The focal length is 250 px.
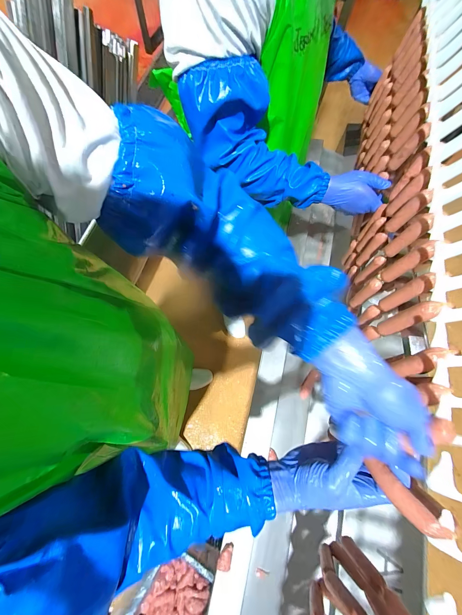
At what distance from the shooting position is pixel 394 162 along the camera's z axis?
1.631 ft

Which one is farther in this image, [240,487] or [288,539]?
[288,539]

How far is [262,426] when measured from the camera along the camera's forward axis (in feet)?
2.267

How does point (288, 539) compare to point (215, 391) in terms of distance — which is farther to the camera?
point (215, 391)

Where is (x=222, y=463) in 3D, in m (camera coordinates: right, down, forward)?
(-0.011, 0.208, 0.333)

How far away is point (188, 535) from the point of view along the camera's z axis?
0.942 ft

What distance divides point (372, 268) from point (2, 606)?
59.8 centimetres

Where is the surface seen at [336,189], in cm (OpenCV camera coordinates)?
(21.3, -23.9, 50.6)

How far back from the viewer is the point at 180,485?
12.29 inches

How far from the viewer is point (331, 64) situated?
2.361 feet

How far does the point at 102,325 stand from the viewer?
25.7 centimetres

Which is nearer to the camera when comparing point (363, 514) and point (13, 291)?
point (13, 291)

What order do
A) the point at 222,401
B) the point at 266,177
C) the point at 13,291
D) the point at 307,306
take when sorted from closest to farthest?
the point at 13,291, the point at 307,306, the point at 266,177, the point at 222,401

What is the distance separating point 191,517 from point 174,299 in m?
1.179

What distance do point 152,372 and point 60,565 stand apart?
0.724 ft

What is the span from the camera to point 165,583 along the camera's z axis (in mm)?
835

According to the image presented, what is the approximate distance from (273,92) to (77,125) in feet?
1.356

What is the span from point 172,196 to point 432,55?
668mm

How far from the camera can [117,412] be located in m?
0.278

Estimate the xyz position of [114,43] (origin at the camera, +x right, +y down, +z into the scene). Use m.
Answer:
(-0.362, -0.821, 0.776)

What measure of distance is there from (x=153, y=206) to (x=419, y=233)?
402 mm

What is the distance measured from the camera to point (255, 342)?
293 mm

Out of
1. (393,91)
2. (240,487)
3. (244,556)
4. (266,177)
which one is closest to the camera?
(240,487)
